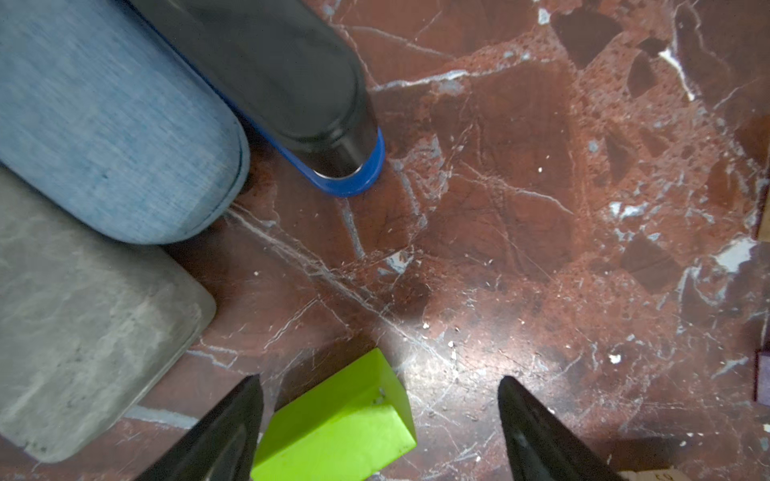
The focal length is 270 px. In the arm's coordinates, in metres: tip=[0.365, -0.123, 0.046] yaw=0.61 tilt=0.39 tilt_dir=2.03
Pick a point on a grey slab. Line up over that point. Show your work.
Grey slab: pixel (83, 325)
Going straight down, the gripper lands at: (377, 362)
Offset right in the picture ≈ -0.098 m
Offset up in the picture ≈ 0.025 m
Picture right, in the arm's axes = (cos(yaw), sin(yaw)) = (cos(0.61), sin(0.61)) = (0.820, 0.573)
Picture up, in the arm's axes = (-sin(yaw), cos(yaw)) = (-0.573, 0.820)
Move = offset right × picture right + offset up × picture up = -0.098 × (0.820, 0.573) + 0.025 × (-0.573, 0.820) = (-0.095, -0.036) m
Target = tip + move = (0.365, -0.123) + (-0.095, -0.036) = (0.270, -0.159) m
Distance to move = √((-0.095)² + (-0.036)²) = 0.102 m
Lined up to begin with (within 0.02 m)? 0.102 ≥ 0.02, so no
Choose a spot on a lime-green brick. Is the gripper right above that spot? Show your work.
Lime-green brick: pixel (337, 416)
Going straight down, the gripper lands at: (377, 362)
Offset right in the picture ≈ -0.017 m
Offset up in the picture ≈ -0.014 m
Picture right, in the arm's axes = (cos(yaw), sin(yaw)) = (cos(0.61), sin(0.61)) = (0.820, 0.573)
Picture up, in the arm's axes = (-sin(yaw), cos(yaw)) = (-0.573, 0.820)
Move = offset right × picture right + offset up × picture up = -0.017 × (0.820, 0.573) + (-0.014) × (-0.573, 0.820) = (-0.006, -0.021) m
Target = tip + move = (0.365, -0.123) + (-0.006, -0.021) = (0.359, -0.144) m
Distance to move = √((-0.006)² + (-0.021)²) = 0.022 m
Lined up (within 0.02 m)? 0.022 ≥ 0.02, so no
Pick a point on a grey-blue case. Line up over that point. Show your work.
Grey-blue case: pixel (104, 116)
Going straight down, the gripper lands at: (377, 362)
Offset right in the picture ≈ -0.083 m
Offset up in the picture ≈ 0.087 m
Picture right, in the arm's axes = (cos(yaw), sin(yaw)) = (cos(0.61), sin(0.61)) = (0.820, 0.573)
Picture up, in the arm's axes = (-sin(yaw), cos(yaw)) = (-0.573, 0.820)
Move = offset right × picture right + offset up × picture up = -0.083 × (0.820, 0.573) + 0.087 × (-0.573, 0.820) = (-0.118, 0.024) m
Target = tip + move = (0.365, -0.123) + (-0.118, 0.024) = (0.247, -0.099) m
Distance to move = √((-0.118)² + 0.024²) = 0.120 m
Lined up to begin with (within 0.02 m)? 0.120 ≥ 0.02, so no
